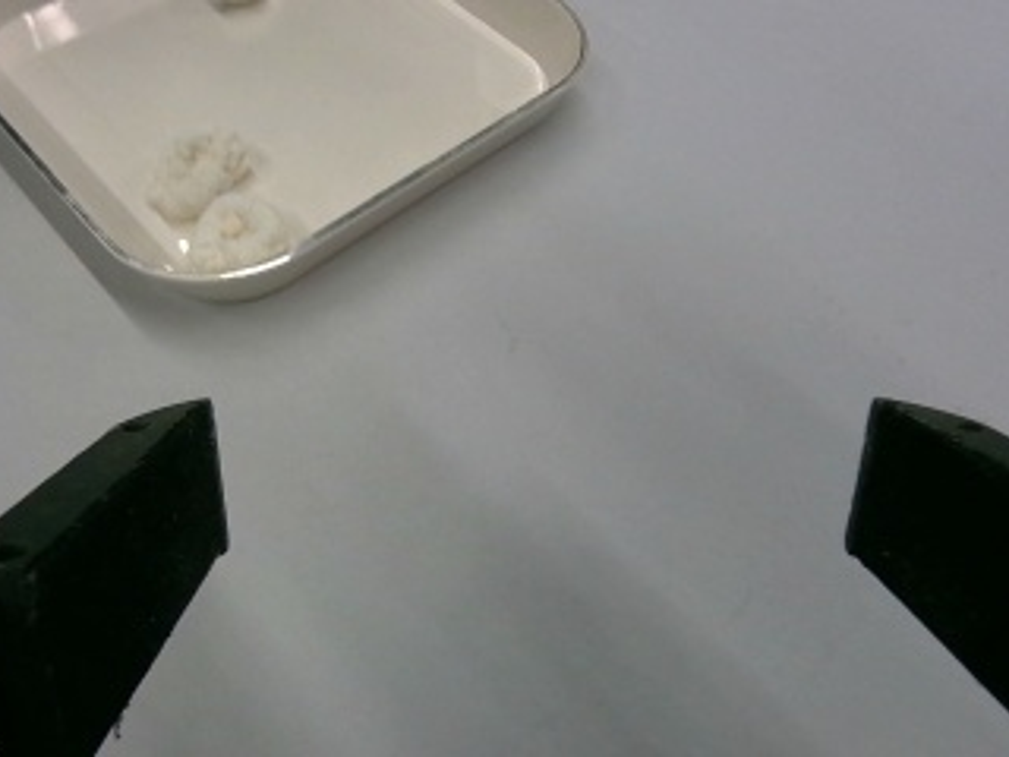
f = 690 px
### Of the tray and the white puff @ (206, 159), which is a longer way from the camera?
My answer is the tray.

### how long is the white puff @ (206, 159) actually, not in the image
I'd put the white puff @ (206, 159) at 2.8 cm.

